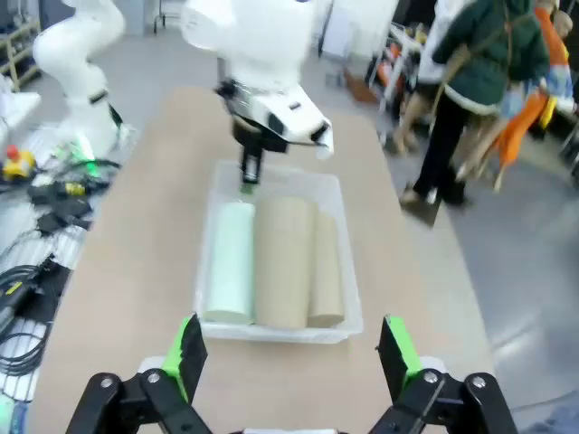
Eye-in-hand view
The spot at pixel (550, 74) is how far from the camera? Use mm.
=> 1297 millimeters
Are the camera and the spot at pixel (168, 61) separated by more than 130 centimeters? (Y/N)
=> Y
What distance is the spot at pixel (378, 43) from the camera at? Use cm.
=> 357.3 centimeters
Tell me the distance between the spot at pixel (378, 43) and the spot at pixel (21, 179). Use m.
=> 4.089 meters
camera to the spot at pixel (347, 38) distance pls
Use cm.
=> 327.8 centimeters
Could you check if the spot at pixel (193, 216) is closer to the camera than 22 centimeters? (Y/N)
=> N
